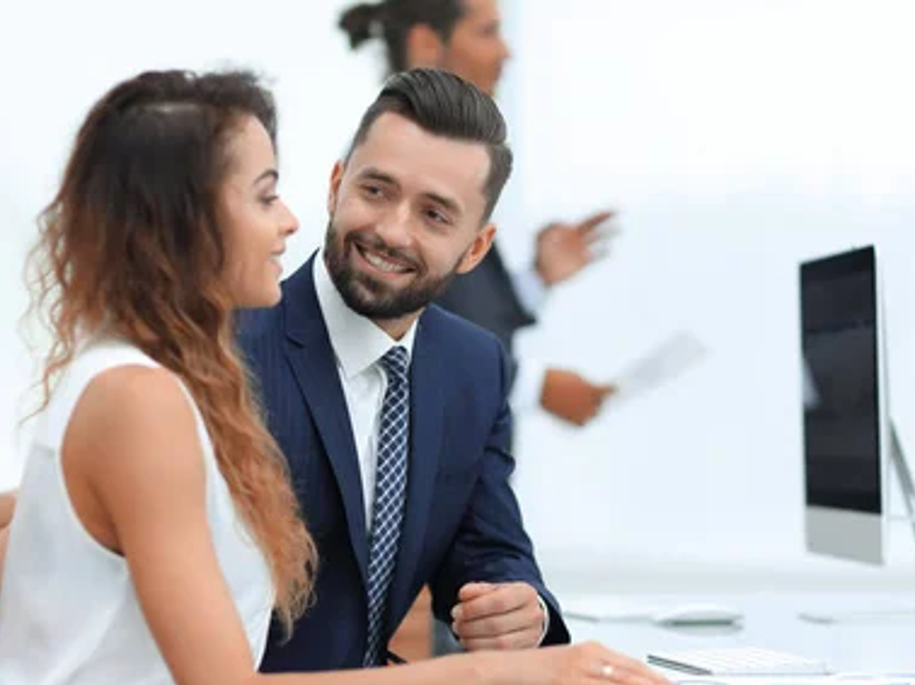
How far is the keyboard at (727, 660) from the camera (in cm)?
209.6
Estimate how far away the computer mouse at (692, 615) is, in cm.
271.1
